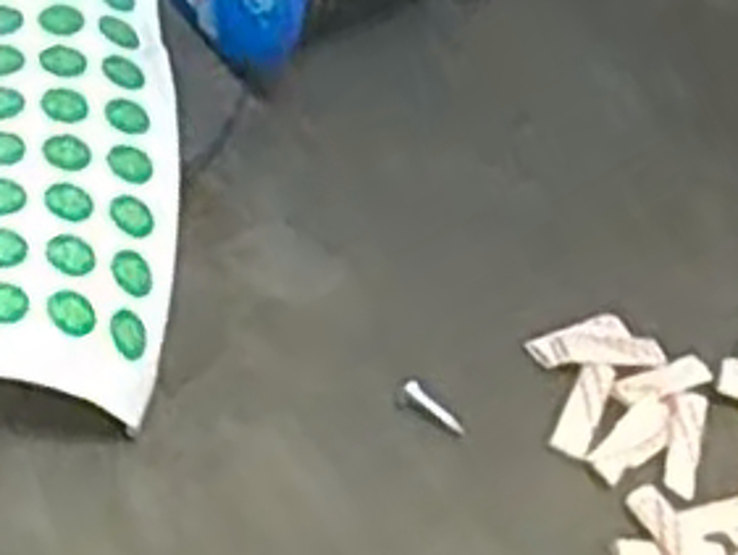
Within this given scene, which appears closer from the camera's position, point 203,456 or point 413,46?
point 203,456

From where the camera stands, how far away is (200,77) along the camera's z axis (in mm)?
338

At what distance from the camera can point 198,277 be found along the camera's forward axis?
311 millimetres

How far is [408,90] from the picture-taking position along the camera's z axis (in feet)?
1.16

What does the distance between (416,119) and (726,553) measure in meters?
0.12

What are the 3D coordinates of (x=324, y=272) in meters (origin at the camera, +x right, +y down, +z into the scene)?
(-0.009, -0.001, 0.322)

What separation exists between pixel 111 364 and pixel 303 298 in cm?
5.0

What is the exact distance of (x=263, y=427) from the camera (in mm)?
299

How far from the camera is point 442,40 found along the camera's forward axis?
364 millimetres

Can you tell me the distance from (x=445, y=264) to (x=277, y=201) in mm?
37

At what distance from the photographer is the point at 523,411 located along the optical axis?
0.31 metres

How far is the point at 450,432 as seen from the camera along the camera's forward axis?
0.30m

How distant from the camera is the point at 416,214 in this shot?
0.34m

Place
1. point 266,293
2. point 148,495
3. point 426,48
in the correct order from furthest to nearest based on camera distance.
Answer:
point 426,48 > point 266,293 > point 148,495

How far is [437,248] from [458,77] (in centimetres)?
4.9

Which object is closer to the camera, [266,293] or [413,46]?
[266,293]

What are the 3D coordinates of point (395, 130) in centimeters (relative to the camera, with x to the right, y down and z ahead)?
(0.6, -3.2, 34.7)

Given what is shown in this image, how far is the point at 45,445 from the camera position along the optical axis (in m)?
0.29

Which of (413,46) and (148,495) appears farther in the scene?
(413,46)

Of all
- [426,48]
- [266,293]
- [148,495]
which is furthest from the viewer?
[426,48]

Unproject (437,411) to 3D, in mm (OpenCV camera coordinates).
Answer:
(13, 25, 301)

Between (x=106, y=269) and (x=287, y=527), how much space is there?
5.8cm

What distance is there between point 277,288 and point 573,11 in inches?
4.26
